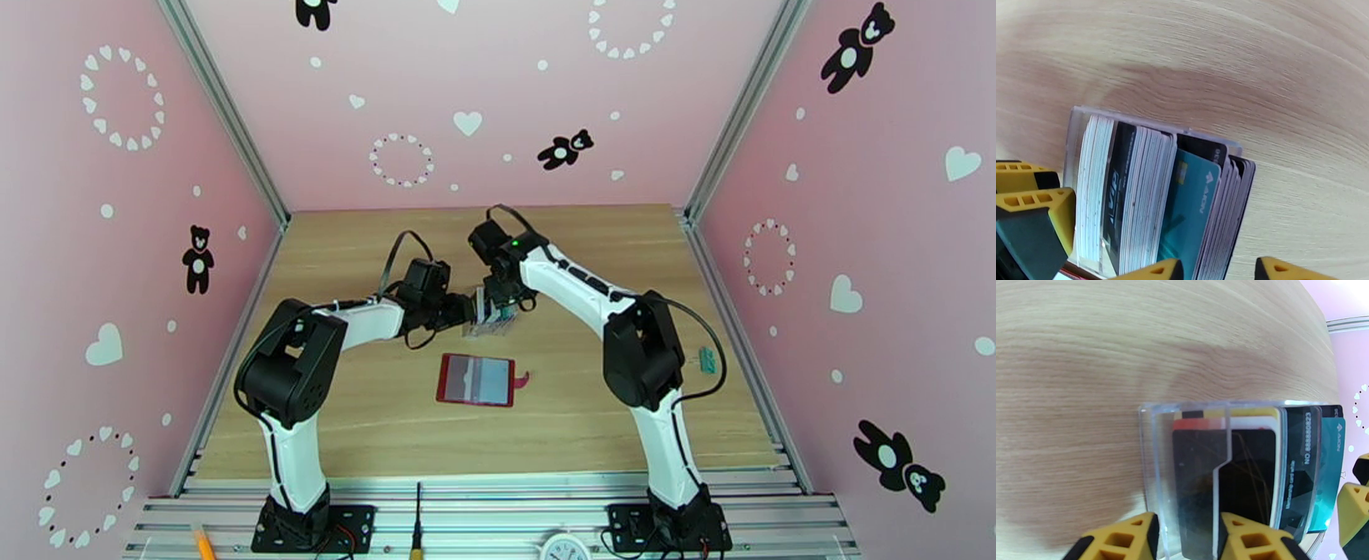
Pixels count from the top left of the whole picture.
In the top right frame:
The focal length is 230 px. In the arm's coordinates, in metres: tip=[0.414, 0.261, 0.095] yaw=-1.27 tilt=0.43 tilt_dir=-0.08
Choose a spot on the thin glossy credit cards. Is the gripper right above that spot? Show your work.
Thin glossy credit cards: pixel (1193, 213)
Going straight down, the gripper lands at: (1218, 260)
Offset right in the image ≈ -0.011 m
Offset up in the image ≈ 0.023 m
Image right, in the arm's axes = (cos(yaw), sin(yaw)) = (cos(-1.27), sin(-1.27)) = (0.296, -0.955)
Image up, in the arm's axes = (-sin(yaw), cos(yaw)) = (0.955, 0.296)
Move = offset right × image right + offset up × image up = -0.011 × (0.296, -0.955) + 0.023 × (0.955, 0.296) = (0.019, 0.017) m
Target = tip + move = (0.414, 0.261) + (0.019, 0.017) = (0.433, 0.278) m
Distance to move = √(0.019² + 0.017²) = 0.025 m
Lined up (within 0.02 m)? 0.025 ≥ 0.02, so no
